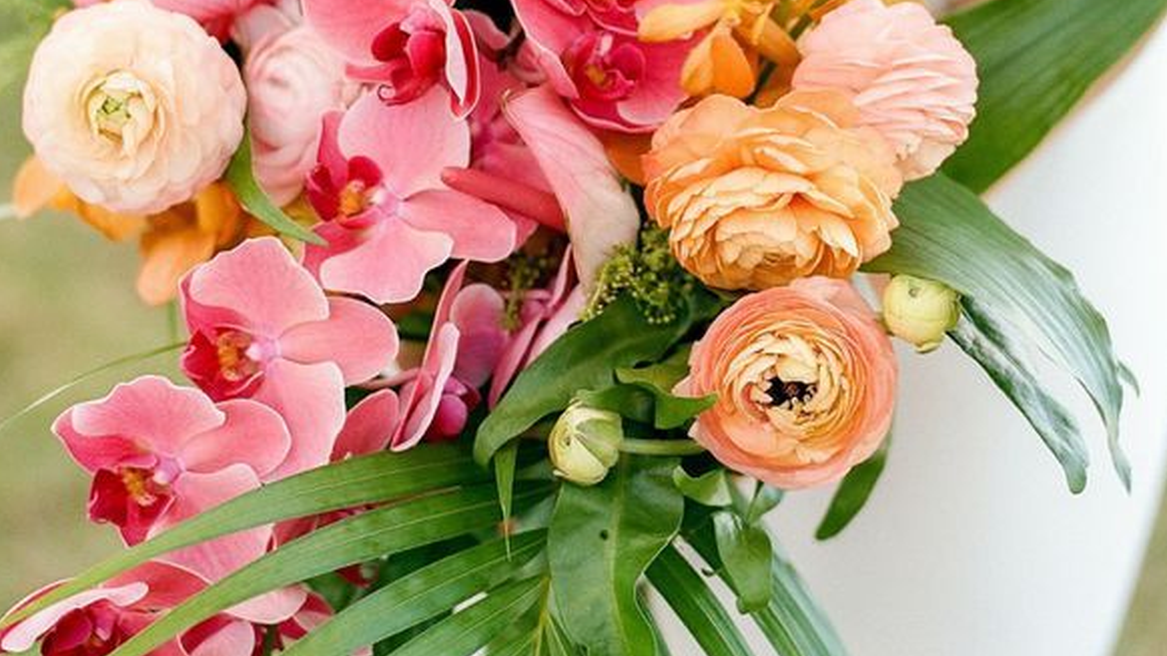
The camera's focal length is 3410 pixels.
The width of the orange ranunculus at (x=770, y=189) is 70mm.
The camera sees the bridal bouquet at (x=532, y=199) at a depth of 1029mm.
